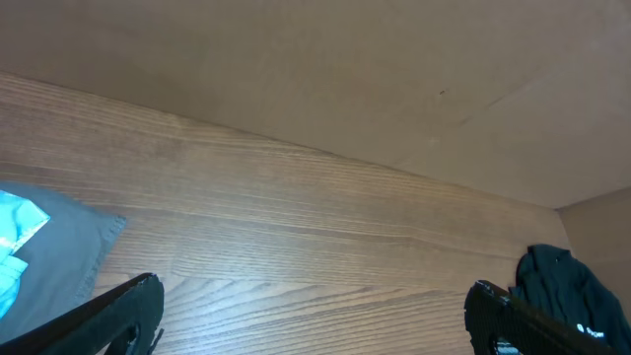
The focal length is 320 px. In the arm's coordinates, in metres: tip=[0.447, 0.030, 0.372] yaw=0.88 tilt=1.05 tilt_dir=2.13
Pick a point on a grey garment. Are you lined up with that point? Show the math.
Grey garment: pixel (54, 258)
Where the gripper would land if lowered vertically: (165, 338)
Error right in the image ≈ -0.125 m
Error up in the image ≈ 0.065 m
Image right, in the arm's axes = (cos(yaw), sin(yaw)) = (cos(0.88), sin(0.88)) = (0.637, 0.771)
Image up, in the arm's axes = (-sin(yaw), cos(yaw)) = (-0.771, 0.637)
Move = error right × image right + error up × image up = -0.125 × (0.637, 0.771) + 0.065 × (-0.771, 0.637) = (-0.130, -0.055) m
Target = tip + move = (0.447, 0.030) + (-0.130, -0.055) = (0.317, -0.025) m
Length of the move = √((-0.130)² + (-0.055)²) = 0.141 m
Lined up (within 0.02 m)? 0.141 ≥ 0.02, so no
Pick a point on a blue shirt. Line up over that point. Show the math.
Blue shirt: pixel (15, 235)
Where the gripper would land if lowered vertically: (165, 338)
Error right in the image ≈ -0.161 m
Error up in the image ≈ 0.081 m
Image right, in the arm's axes = (cos(yaw), sin(yaw)) = (cos(0.88), sin(0.88)) = (0.637, 0.771)
Image up, in the arm's axes = (-sin(yaw), cos(yaw)) = (-0.771, 0.637)
Move = error right × image right + error up × image up = -0.161 × (0.637, 0.771) + 0.081 × (-0.771, 0.637) = (-0.165, -0.073) m
Target = tip + move = (0.447, 0.030) + (-0.165, -0.073) = (0.282, -0.043) m
Length of the move = √((-0.165)² + (-0.073)²) = 0.180 m
Lined up to begin with (within 0.02 m)? 0.180 ≥ 0.02, so no
